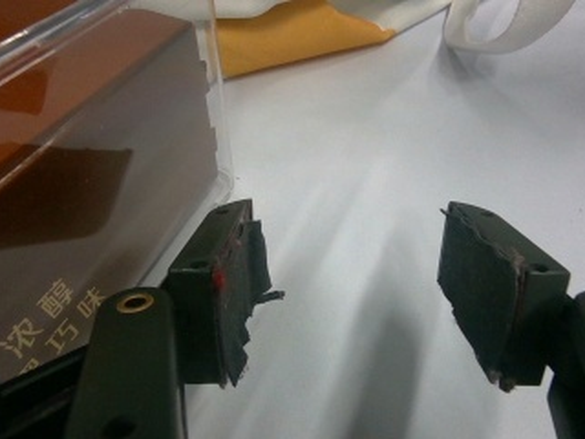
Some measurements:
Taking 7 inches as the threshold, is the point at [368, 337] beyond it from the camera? Nope
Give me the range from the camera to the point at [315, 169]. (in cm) 15.1
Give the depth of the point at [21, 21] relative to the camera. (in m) 0.087
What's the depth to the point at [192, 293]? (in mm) 67
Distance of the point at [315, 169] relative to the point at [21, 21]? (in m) 0.095
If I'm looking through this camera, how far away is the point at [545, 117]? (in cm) 17.6
